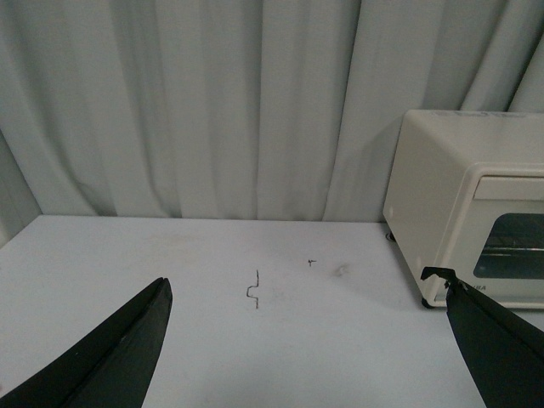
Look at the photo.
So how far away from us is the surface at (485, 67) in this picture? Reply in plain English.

Roughly 44.1 centimetres from the viewpoint.

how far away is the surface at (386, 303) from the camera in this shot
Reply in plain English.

That's 44.0 centimetres.

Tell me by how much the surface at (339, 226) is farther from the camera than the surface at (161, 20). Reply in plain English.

18.0 centimetres farther.

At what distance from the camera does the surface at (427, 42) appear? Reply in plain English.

Roughly 42.3 centimetres from the viewpoint.

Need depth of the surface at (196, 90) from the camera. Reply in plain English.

About 45.7 centimetres.

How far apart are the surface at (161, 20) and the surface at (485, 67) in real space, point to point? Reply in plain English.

Best guess: 41.9 centimetres.

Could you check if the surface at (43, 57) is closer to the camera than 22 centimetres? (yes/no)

no

